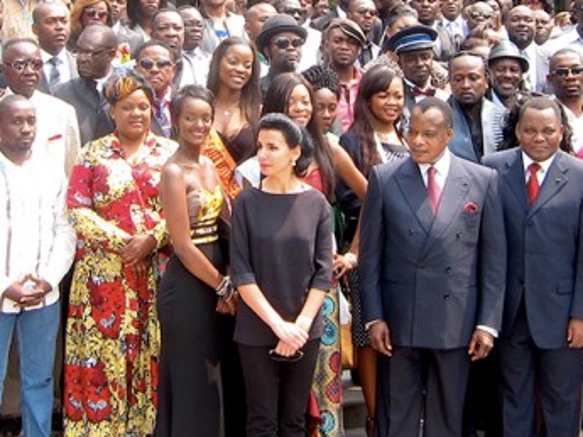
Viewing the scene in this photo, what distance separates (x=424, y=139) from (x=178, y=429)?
1736mm

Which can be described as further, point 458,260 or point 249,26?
point 249,26

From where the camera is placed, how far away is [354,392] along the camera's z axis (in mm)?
6769

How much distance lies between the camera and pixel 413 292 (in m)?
5.26

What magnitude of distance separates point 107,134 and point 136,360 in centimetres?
133

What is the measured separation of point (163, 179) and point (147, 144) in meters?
0.49

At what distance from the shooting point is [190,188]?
5052 mm

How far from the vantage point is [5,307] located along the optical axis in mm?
5266

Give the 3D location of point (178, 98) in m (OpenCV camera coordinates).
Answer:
(-0.53, -0.56, 5.18)

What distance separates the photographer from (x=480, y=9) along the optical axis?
10.1 meters

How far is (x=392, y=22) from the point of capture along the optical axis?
345 inches

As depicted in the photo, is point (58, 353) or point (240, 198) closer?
point (240, 198)

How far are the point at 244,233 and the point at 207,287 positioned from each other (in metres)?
0.32

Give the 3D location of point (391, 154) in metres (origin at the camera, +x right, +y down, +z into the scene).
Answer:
(0.51, -0.33, 5.81)

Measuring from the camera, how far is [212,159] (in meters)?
5.29

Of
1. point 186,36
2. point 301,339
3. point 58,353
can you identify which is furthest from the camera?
point 186,36

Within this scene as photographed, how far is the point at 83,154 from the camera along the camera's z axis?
17.8 ft

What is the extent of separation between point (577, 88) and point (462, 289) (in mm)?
1942

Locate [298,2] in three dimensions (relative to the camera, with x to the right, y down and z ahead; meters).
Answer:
(0.05, -1.81, 9.40)

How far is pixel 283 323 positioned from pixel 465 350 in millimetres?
1034

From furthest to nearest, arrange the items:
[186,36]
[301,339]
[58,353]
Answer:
[186,36]
[58,353]
[301,339]

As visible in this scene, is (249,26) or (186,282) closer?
(186,282)

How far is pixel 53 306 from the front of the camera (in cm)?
544
